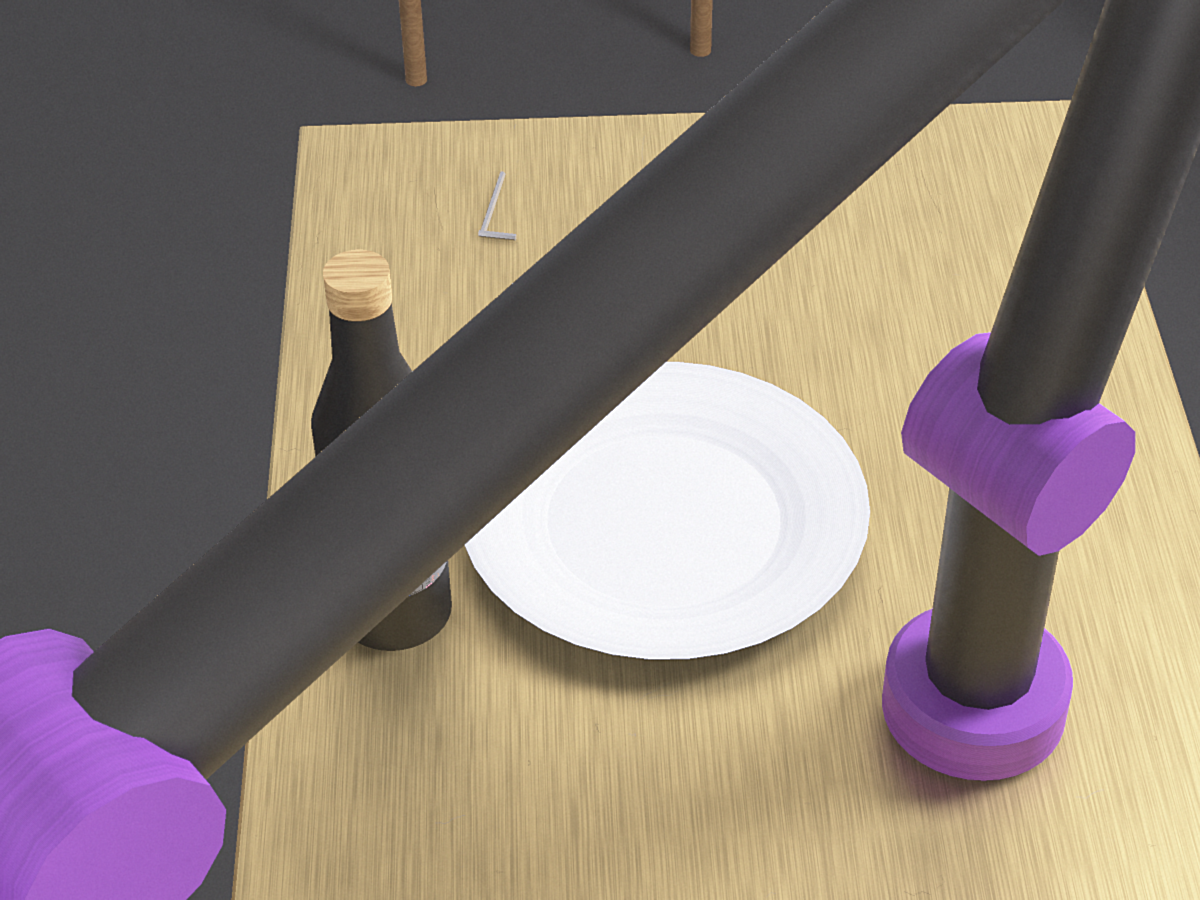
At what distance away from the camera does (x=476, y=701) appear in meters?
1.142

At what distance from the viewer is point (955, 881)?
1063mm

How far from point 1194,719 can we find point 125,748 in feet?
2.083

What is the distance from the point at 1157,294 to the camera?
8.711ft

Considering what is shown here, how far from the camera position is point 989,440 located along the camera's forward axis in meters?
0.970

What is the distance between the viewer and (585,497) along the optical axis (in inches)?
48.70

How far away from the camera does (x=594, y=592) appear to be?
3.894 ft

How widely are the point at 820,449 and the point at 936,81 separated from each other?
510mm

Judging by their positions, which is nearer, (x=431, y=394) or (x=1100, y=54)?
(x=431, y=394)

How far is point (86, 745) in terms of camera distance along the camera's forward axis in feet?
2.190

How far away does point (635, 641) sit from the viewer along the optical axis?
1150 millimetres

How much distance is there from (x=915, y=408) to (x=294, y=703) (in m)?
0.360

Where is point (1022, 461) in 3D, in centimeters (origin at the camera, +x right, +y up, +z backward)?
(17.9, -0.5, -96.0)

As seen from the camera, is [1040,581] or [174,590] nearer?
[174,590]

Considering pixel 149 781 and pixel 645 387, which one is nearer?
pixel 149 781

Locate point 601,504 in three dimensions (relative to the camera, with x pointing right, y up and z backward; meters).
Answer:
(0.001, -0.030, -1.233)

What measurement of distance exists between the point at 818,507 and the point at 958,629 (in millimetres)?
176
